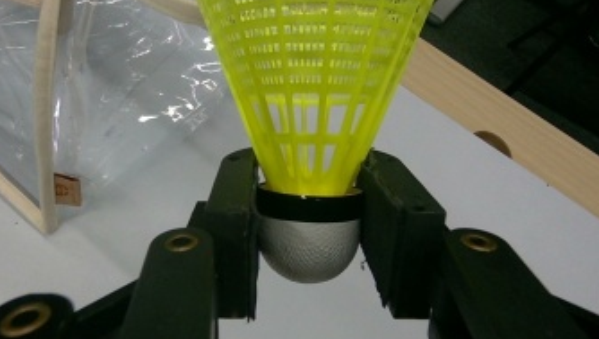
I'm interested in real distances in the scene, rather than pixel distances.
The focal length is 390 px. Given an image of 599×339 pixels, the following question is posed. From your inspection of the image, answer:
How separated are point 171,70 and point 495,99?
35.2 centimetres

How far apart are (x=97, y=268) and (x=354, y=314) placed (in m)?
0.198

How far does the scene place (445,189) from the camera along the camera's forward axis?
0.362 meters

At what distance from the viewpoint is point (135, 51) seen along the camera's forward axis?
1.200 feet

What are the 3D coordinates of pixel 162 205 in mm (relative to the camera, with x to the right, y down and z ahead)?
(-112, 29, 313)

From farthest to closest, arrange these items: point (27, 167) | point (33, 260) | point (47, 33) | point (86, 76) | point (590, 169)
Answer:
point (590, 169), point (86, 76), point (27, 167), point (33, 260), point (47, 33)

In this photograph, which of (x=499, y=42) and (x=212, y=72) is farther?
(x=499, y=42)

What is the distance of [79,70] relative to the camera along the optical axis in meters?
0.347

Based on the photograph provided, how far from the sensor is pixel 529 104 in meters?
1.247

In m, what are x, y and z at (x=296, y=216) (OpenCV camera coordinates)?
(-0.001, 0.010, 0.085)

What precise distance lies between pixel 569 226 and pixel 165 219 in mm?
355

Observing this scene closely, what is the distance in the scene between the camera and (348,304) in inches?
12.16

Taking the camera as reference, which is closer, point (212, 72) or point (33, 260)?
point (33, 260)

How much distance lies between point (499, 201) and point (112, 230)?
0.336 m

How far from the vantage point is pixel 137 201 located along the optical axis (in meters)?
0.311

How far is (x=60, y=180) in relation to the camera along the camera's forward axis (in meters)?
0.260

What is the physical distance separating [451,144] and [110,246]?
0.316 m

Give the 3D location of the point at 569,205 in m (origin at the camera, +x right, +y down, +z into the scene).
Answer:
(0.248, 0.033, 0.374)

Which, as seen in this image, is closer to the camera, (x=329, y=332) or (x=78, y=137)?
(x=329, y=332)

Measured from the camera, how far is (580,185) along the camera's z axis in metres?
0.416

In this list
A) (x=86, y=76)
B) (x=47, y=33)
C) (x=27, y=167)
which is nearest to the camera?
(x=47, y=33)

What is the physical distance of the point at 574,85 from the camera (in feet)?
4.337

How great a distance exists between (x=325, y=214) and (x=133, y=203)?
0.265 metres
